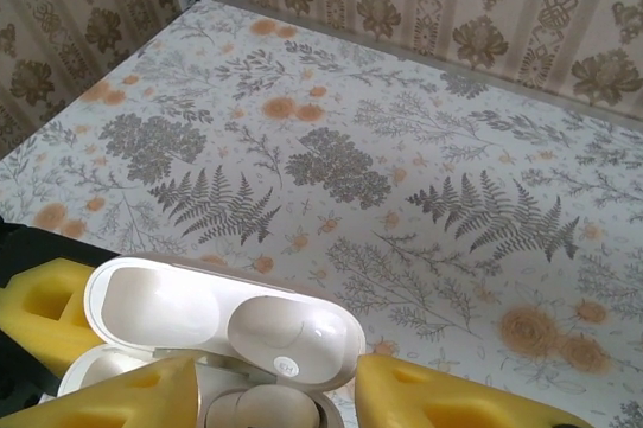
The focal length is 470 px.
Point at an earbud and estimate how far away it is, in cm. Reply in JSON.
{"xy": [265, 426], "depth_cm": 8.9}
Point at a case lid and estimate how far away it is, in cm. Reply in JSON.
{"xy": [146, 302], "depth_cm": 10.0}
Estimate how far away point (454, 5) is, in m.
0.56
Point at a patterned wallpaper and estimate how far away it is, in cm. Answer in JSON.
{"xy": [12, 11], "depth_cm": 61.8}
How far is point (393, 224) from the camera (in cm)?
46.4
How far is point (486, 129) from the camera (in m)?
0.52
